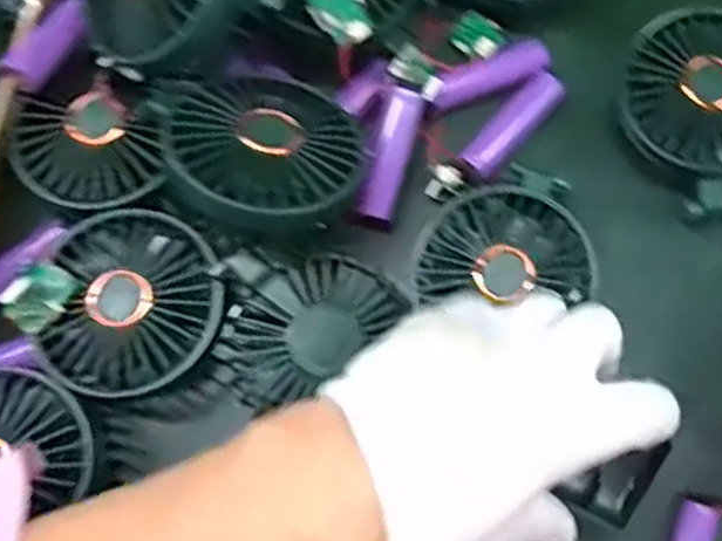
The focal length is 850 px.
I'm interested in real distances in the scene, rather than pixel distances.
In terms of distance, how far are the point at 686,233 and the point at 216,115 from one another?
24.4 cm

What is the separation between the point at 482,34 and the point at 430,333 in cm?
20.5

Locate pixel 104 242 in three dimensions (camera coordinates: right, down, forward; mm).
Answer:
(-118, -14, 429)

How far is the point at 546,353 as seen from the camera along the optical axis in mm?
299

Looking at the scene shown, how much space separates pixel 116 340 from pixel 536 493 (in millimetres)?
215

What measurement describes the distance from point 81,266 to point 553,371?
240 millimetres

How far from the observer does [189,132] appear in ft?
1.26

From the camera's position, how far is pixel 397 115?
0.43 metres

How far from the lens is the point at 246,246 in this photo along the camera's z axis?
0.42 meters

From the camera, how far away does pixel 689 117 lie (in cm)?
39.5

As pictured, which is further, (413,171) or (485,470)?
(413,171)

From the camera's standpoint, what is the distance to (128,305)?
416 mm

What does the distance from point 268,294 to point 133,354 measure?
6.8cm

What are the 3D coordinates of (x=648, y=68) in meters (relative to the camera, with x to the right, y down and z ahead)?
(0.144, -0.101, 0.406)

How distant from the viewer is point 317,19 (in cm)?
40.4

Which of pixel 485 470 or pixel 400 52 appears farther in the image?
pixel 400 52

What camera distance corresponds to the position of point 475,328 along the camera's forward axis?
0.31m

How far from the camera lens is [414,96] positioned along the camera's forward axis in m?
0.43

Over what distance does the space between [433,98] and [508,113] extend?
40 millimetres

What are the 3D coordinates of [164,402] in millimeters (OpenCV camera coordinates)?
(-93, 64, 444)
